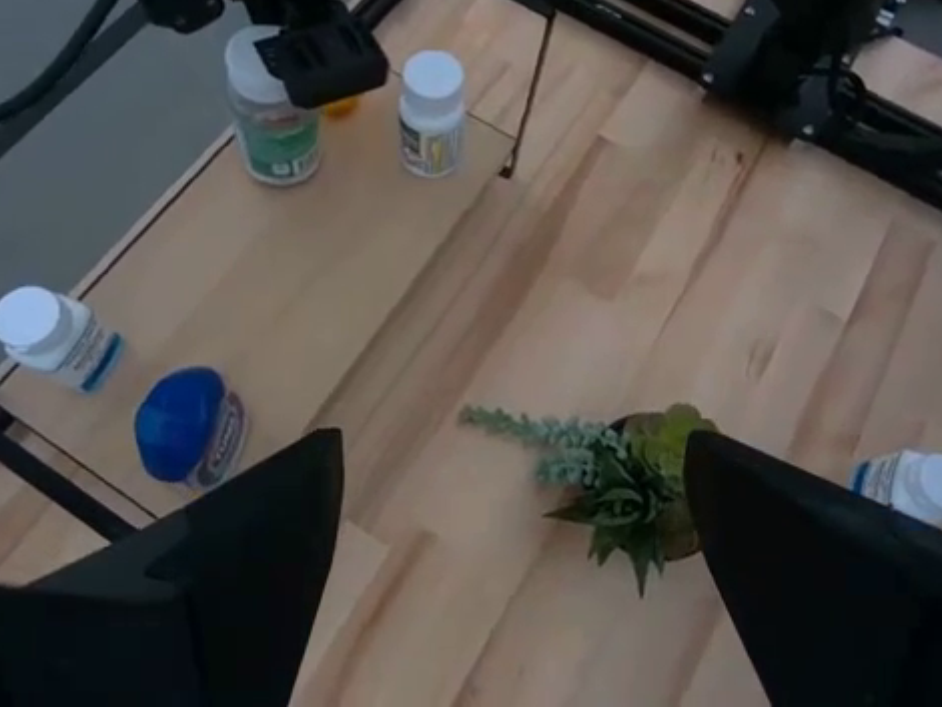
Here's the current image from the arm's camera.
Q: If the image were flipped only top to bottom, which side of the white-capped bottle at (45, 325) would the white cap at (431, 69) be on, right or left?
A: Right
Q: Suppose the white-capped bottle at (45, 325) gets bumped rightward in the photo. Does that move it toward the centre?
A: Yes
